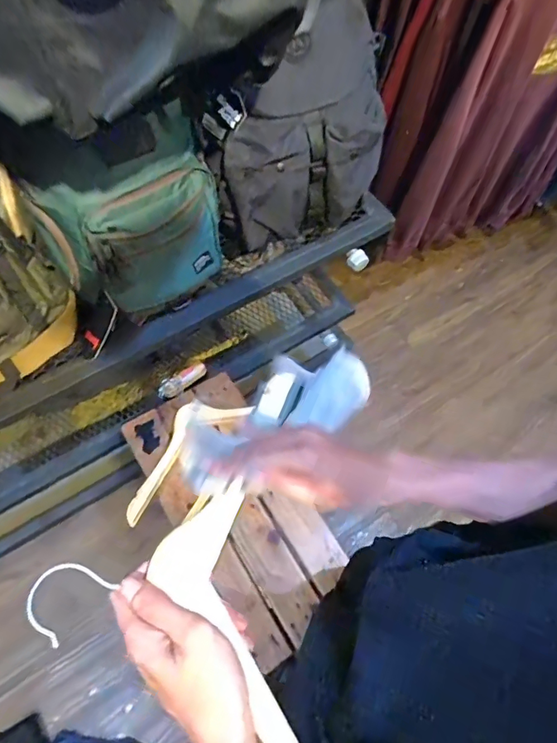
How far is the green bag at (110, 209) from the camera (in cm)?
69.6
